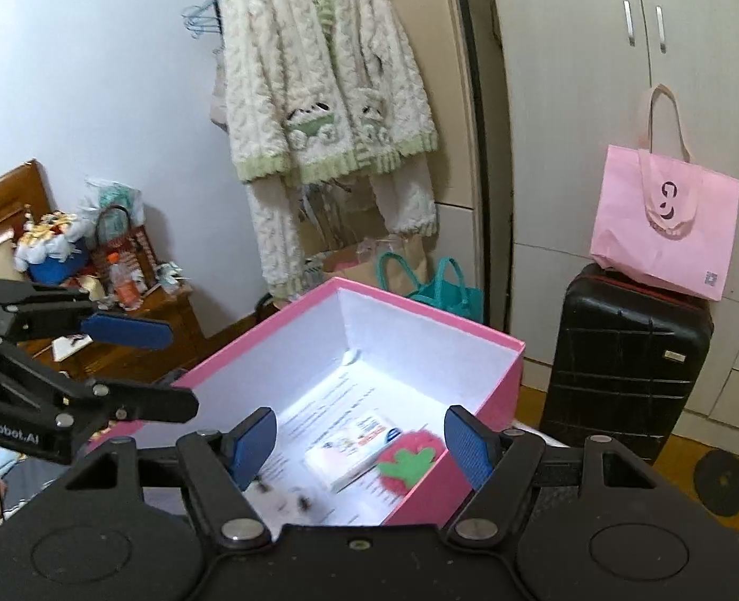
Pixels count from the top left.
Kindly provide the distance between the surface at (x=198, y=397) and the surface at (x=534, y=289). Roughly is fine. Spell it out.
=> ninety-six centimetres
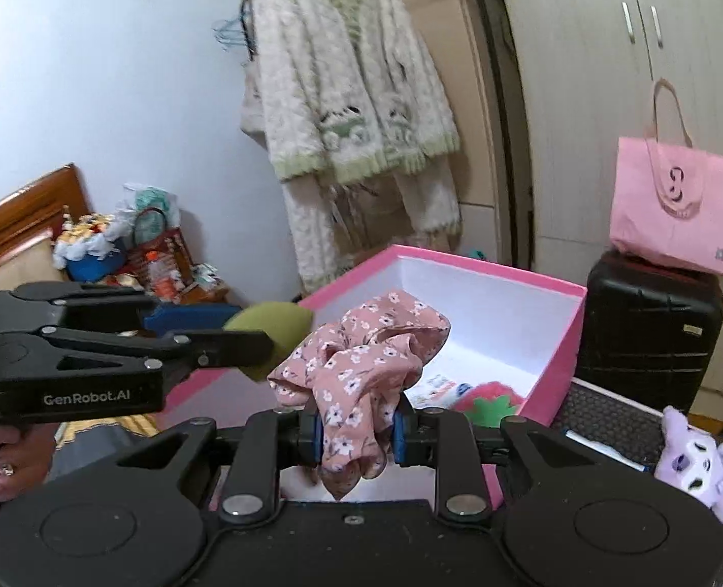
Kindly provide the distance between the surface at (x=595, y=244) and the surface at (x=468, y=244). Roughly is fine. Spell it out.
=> fifty centimetres
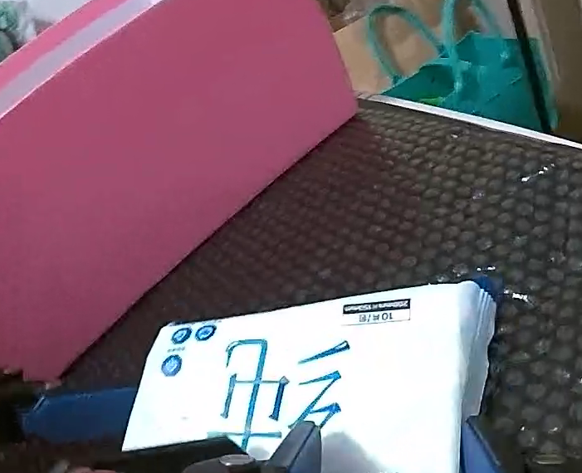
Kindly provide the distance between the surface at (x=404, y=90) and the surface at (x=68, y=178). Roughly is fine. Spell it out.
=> ninety centimetres
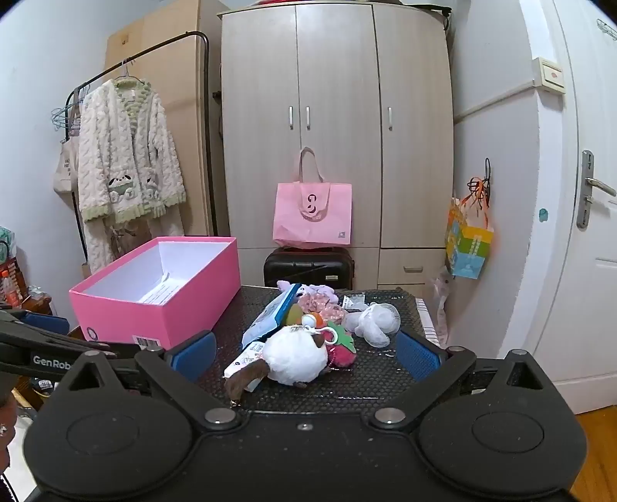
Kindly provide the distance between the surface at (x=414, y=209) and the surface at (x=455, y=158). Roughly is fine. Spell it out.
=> thirty-four centimetres
